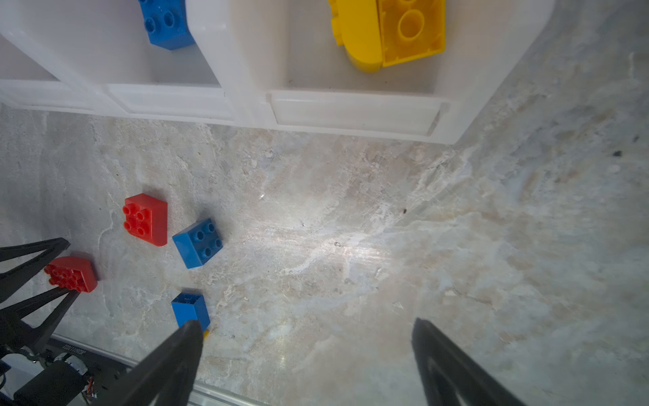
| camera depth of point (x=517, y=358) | 18.9 centimeters |
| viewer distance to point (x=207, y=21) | 9.4 centimeters |
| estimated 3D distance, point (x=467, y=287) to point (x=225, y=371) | 29.7 centimeters |
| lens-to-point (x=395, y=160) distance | 16.7 centimeters |
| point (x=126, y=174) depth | 23.6 centimeters |
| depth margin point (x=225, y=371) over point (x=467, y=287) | 11.3 centimeters |
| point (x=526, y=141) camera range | 14.4 centimeters |
